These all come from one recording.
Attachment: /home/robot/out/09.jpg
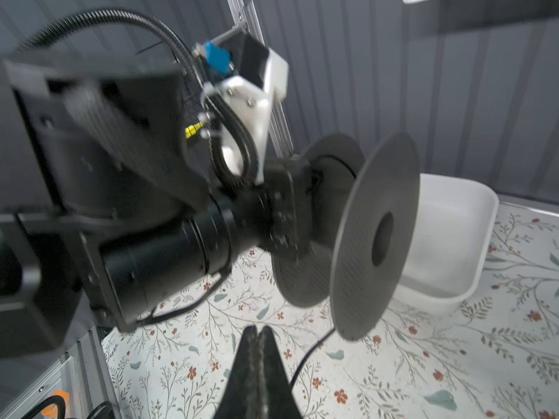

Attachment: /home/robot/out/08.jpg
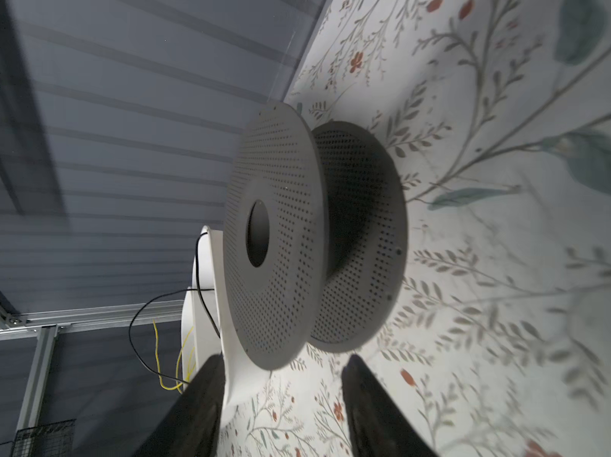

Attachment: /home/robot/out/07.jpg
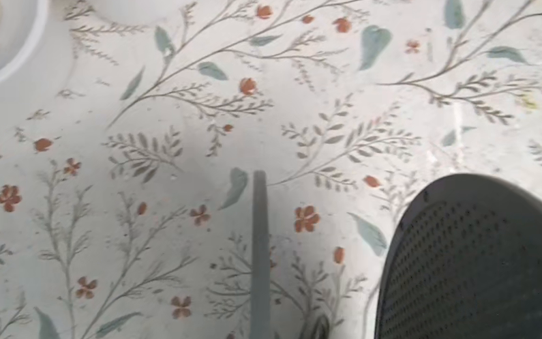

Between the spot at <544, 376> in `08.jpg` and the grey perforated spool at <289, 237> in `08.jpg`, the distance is 13.4 cm.
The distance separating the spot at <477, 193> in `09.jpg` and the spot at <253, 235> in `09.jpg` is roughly 46.2 cm.
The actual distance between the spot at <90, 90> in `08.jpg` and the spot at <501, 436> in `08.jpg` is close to 44.5 cm.
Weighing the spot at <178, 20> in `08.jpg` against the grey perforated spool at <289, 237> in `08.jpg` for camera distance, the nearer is the grey perforated spool at <289, 237> in `08.jpg`.
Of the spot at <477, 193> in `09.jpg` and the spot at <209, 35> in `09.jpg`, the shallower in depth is the spot at <477, 193> in `09.jpg`.
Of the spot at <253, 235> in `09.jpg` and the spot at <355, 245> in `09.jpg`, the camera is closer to the spot at <253, 235> in `09.jpg`.
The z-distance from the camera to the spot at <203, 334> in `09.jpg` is 47.0 cm.
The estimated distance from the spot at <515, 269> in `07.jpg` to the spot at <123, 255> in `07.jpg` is 23.7 cm.
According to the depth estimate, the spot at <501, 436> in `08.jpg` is 12.8 cm from the camera.
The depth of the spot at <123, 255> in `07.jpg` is 29.1 cm.
